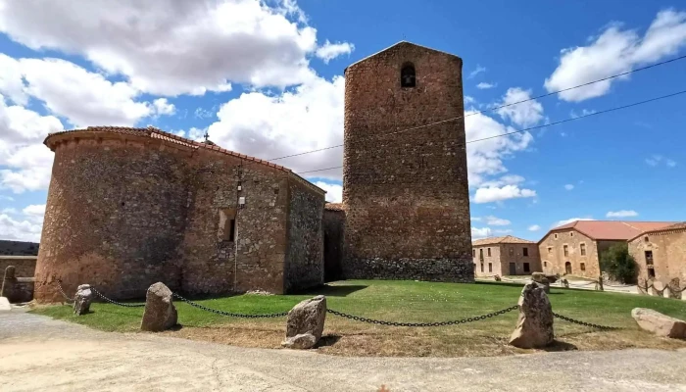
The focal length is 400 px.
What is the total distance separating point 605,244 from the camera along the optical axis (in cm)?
4284

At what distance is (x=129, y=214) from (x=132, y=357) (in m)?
8.24

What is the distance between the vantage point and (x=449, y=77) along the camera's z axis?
21.5 meters

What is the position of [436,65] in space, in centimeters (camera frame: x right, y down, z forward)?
(509, -712, 2173)

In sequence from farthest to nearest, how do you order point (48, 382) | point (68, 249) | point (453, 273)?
point (453, 273)
point (68, 249)
point (48, 382)

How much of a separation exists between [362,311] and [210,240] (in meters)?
6.76

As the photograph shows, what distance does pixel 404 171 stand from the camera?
21.0 meters

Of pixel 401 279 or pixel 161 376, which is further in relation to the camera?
pixel 401 279

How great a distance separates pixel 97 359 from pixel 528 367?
6.68 meters

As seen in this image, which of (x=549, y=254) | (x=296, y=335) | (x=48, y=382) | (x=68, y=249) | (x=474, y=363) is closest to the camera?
(x=48, y=382)

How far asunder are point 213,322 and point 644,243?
41.4 metres

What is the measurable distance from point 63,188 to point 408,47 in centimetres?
1761

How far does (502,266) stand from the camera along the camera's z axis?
169 feet

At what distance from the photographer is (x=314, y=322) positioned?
7.42 meters

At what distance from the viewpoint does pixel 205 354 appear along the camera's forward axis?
22.0ft

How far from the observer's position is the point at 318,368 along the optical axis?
5.89 m

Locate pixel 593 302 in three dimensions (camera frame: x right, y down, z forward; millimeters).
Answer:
(8242, 3500, 13148)

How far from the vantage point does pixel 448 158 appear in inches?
814

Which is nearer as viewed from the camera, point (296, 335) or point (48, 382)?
point (48, 382)

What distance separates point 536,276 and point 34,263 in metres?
24.0

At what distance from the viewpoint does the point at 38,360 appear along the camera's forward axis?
6367mm

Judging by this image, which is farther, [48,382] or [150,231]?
[150,231]

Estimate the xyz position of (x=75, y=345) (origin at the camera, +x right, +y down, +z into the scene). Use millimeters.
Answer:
(-4970, 2781, 7434)
